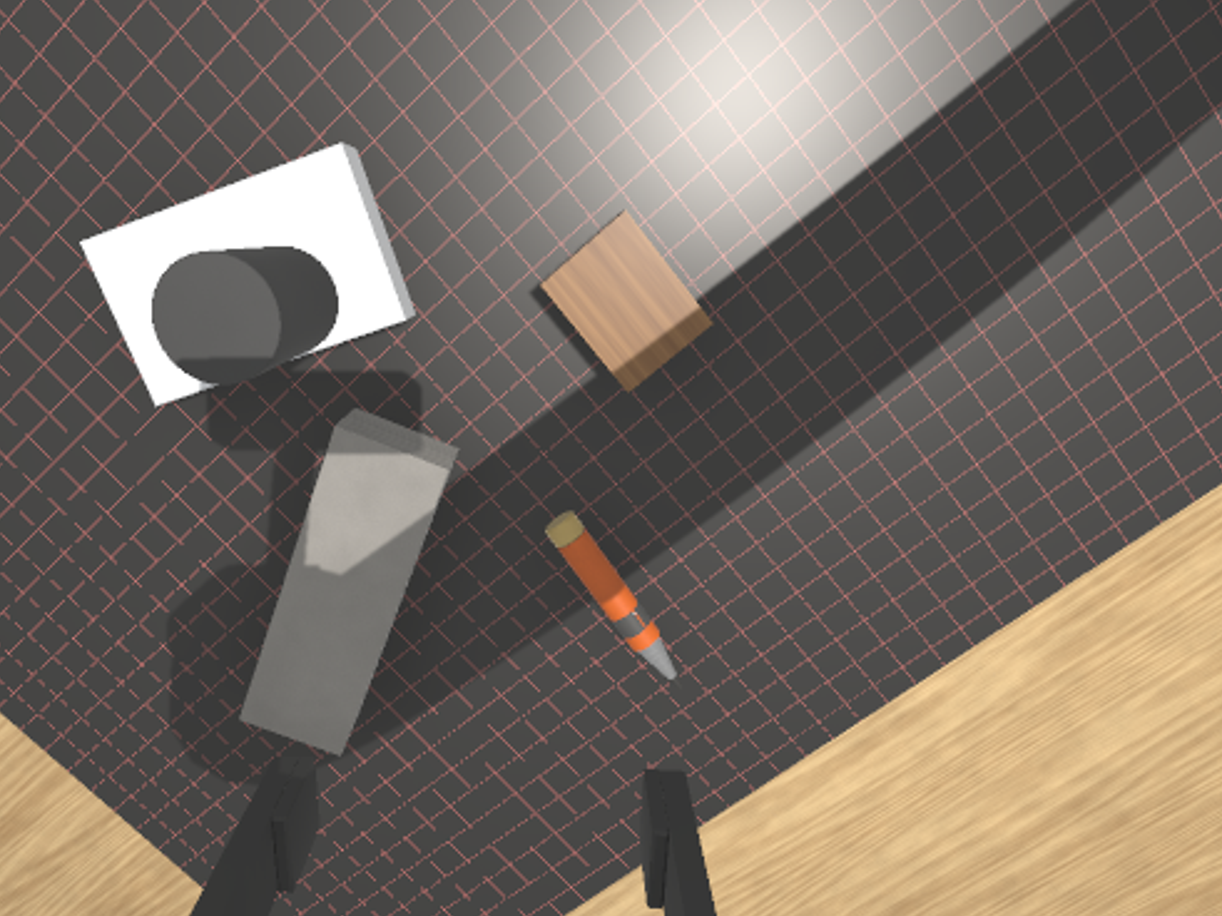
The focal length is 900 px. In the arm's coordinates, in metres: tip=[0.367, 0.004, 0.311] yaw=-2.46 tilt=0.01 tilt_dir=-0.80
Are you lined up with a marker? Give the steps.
Marker: pixel (611, 591)
Going straight down, the gripper lands at: (532, 433)
Error right in the picture ≈ 0.038 m
Error up in the picture ≈ -0.069 m
Picture right, in the arm's axes = (cos(yaw), sin(yaw)) = (cos(-2.46), sin(-2.46)) = (-0.777, -0.630)
Picture up, in the arm's axes = (-sin(yaw), cos(yaw)) = (0.630, -0.777)
Move = error right × picture right + error up × picture up = 0.038 × (-0.777, -0.630) + (-0.069) × (0.630, -0.777) = (-0.073, 0.030) m
Goal = tip + move = (0.367, 0.004) + (-0.073, 0.030) = (0.294, 0.034) m
Distance to move = √((-0.073)² + 0.030²) = 0.079 m
Lined up (within 0.02 m)? 0.079 ≥ 0.02, so no
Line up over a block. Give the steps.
Block: pixel (625, 302)
Going straight down, the gripper lands at: (532, 433)
Error right in the picture ≈ 0.036 m
Error up in the picture ≈ 0.059 m
Picture right, in the arm's axes = (cos(yaw), sin(yaw)) = (cos(-2.46), sin(-2.46)) = (-0.777, -0.630)
Picture up, in the arm's axes = (-sin(yaw), cos(yaw)) = (0.630, -0.777)
Move = error right × picture right + error up × picture up = 0.036 × (-0.777, -0.630) + 0.059 × (0.630, -0.777) = (0.009, -0.069) m
Goal = tip + move = (0.367, 0.004) + (0.009, -0.069) = (0.376, -0.065) m
Distance to move = √(0.009² + (-0.069)²) = 0.070 m
Already lined up (within 0.02 m)? 0.070 ≥ 0.02, so no
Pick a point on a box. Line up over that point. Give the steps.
Box: pixel (247, 215)
Going straight down, the gripper lands at: (532, 433)
Error right in the picture ≈ -0.112 m
Error up in the picture ≈ 0.090 m
Picture right, in the arm's axes = (cos(yaw), sin(yaw)) = (cos(-2.46), sin(-2.46)) = (-0.777, -0.630)
Picture up, in the arm's axes = (-sin(yaw), cos(yaw)) = (0.630, -0.777)
Move = error right × picture right + error up × picture up = -0.112 × (-0.777, -0.630) + 0.090 × (0.630, -0.777) = (0.144, 0.001) m
Goal = tip + move = (0.367, 0.004) + (0.144, 0.001) = (0.511, 0.005) m
Distance to move = √(0.144² + 0.001²) = 0.144 m
Already lined up (within 0.02 m)? 0.144 ≥ 0.02, so no
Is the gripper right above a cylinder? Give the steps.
Cylinder: pixel (242, 312)
Going straight down, the gripper lands at: (532, 433)
Error right in the picture ≈ -0.090 m
Error up in the picture ≈ 0.060 m
Picture right, in the arm's axes = (cos(yaw), sin(yaw)) = (cos(-2.46), sin(-2.46)) = (-0.777, -0.630)
Picture up, in the arm's axes = (-sin(yaw), cos(yaw)) = (0.630, -0.777)
Move = error right × picture right + error up × picture up = -0.090 × (-0.777, -0.630) + 0.060 × (0.630, -0.777) = (0.108, 0.010) m
Goal = tip + move = (0.367, 0.004) + (0.108, 0.010) = (0.475, 0.014) m
Distance to move = √(0.108² + 0.010²) = 0.108 m
Lined up (within 0.02 m)? 0.108 ≥ 0.02, so no
